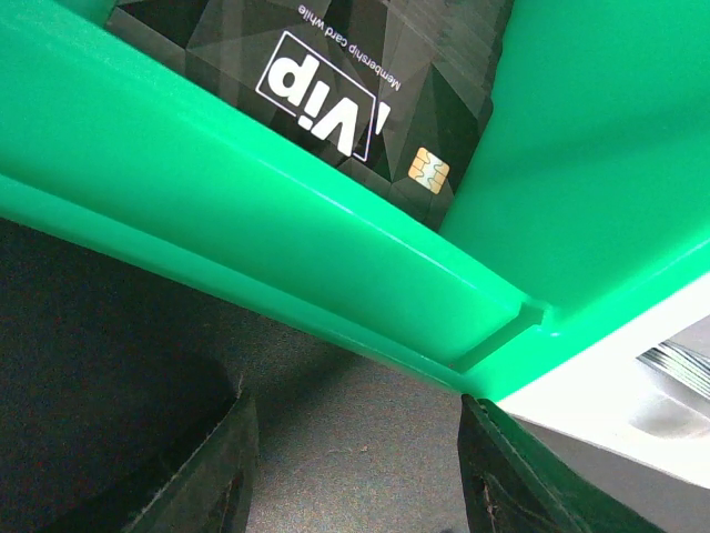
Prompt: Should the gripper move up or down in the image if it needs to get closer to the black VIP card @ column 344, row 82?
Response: up

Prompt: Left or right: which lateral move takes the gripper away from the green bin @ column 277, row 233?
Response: right

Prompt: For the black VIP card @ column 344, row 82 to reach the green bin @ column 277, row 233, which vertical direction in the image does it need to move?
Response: down

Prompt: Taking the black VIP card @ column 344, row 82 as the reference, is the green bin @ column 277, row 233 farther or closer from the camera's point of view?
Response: closer

